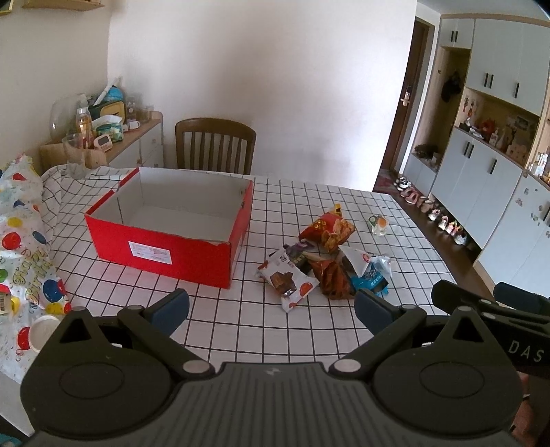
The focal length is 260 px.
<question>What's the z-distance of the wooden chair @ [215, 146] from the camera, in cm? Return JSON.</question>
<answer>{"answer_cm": 127}</answer>
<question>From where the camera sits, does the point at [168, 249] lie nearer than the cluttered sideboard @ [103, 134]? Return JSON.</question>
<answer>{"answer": true}</answer>
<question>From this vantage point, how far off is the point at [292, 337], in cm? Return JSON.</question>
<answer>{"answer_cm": 36}</answer>
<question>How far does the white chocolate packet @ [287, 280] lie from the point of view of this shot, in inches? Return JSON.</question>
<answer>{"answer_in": 16}</answer>
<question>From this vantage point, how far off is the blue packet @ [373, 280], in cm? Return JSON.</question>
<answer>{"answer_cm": 41}</answer>
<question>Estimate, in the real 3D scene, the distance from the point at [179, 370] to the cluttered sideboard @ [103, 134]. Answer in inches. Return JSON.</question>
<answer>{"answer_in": 39}</answer>
